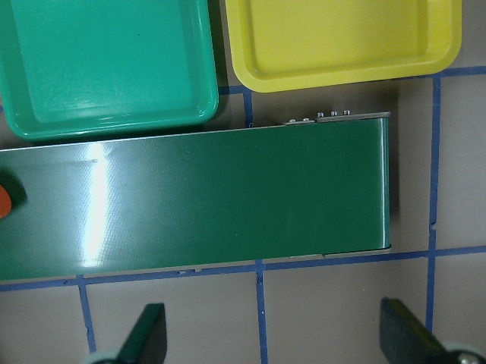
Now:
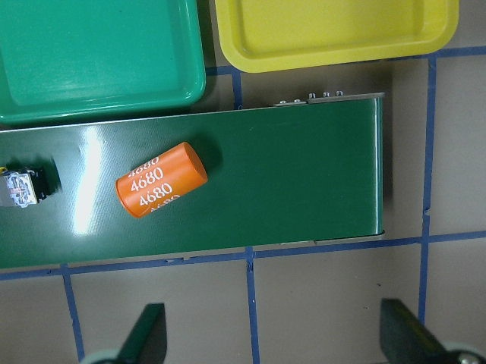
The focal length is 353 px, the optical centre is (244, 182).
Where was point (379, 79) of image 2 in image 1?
[385, 97]
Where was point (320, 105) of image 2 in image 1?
[328, 123]
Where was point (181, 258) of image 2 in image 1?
[193, 270]
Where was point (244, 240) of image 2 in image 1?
[254, 253]
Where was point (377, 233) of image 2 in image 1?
[384, 247]
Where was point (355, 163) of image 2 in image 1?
[362, 179]
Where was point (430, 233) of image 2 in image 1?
[437, 247]
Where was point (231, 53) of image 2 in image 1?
[243, 73]
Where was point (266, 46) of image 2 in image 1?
[276, 67]
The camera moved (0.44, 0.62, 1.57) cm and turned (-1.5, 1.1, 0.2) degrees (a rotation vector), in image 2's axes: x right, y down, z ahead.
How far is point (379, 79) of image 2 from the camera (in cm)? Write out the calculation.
Match in image 1: (385, 97)
Lens distortion: small
Without the rotation = (385, 97) rotated by (1.5, -1.1, -0.2) degrees = (378, 87)
Shift in y = 87 − 79 = 8 px, too small to triangulate
Estimated depth ≈ 42.4 cm
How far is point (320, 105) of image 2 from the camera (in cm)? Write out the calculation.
Match in image 1: (328, 123)
Lens distortion: small
Without the rotation = (328, 123) rotated by (1.5, -1.1, -0.2) degrees = (321, 113)
Shift in y = 113 − 105 = 8 px, too small to triangulate
Estimated depth ≈ 35.9 cm
